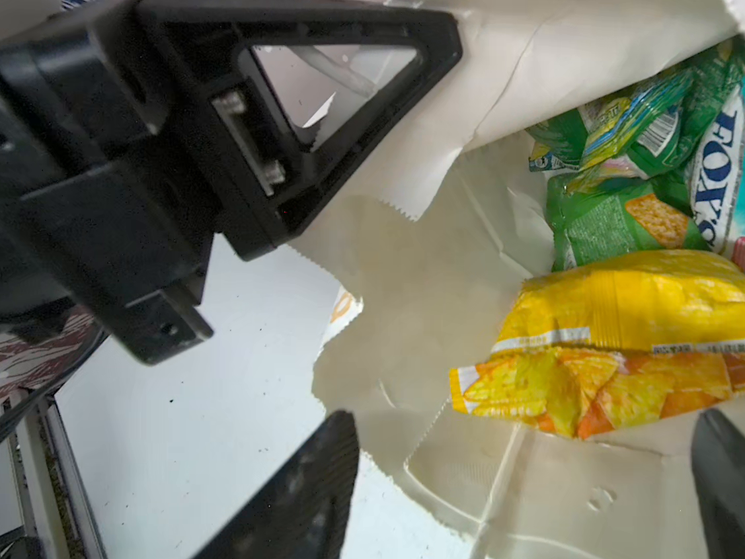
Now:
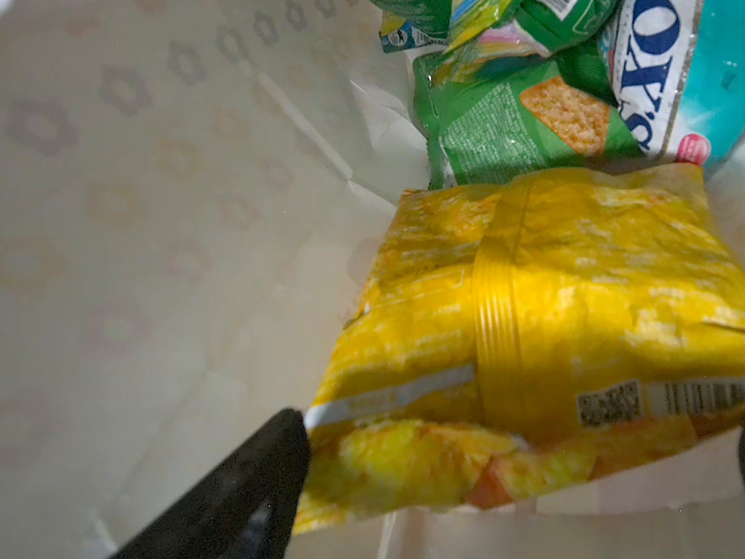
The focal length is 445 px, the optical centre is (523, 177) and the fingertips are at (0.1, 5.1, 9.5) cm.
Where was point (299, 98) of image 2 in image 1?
[478, 195]
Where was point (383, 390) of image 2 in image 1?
[538, 335]
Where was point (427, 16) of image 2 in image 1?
[567, 149]
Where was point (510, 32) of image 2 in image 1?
[623, 162]
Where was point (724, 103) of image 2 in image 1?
out of view
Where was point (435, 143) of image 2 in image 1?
[561, 234]
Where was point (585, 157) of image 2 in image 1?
[667, 248]
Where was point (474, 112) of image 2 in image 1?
[591, 213]
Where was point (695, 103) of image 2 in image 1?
[743, 214]
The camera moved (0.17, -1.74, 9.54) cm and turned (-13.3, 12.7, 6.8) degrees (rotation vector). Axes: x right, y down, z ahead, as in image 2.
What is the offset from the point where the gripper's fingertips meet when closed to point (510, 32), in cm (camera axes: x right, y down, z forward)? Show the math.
In image 1: (623, 162)
Lens distortion: small, but non-square pixels can throw off triangulation
Depth by eye ~ 18.8 cm
Right of the camera ~ -0.5 cm
Down from the camera ~ -5.7 cm
From the fingertips = (right, down, depth) - fingertips = (-0.5, -5.7, 18.8) - (0.1, 5.1, 9.5) = (-0.6, -10.8, 9.3) cm
Between the fingers? no
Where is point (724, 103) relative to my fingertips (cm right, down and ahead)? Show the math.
In image 1: out of view, so can't triangulate
Depth by eye ~ 17.0 cm
Right of the camera ~ 7.7 cm
Down from the camera ~ -2.6 cm
From the fingertips = (right, down, depth) - fingertips = (7.7, -2.6, 17.0) - (0.1, 5.1, 9.5) = (7.6, -7.7, 7.5) cm
Between the fingers? no
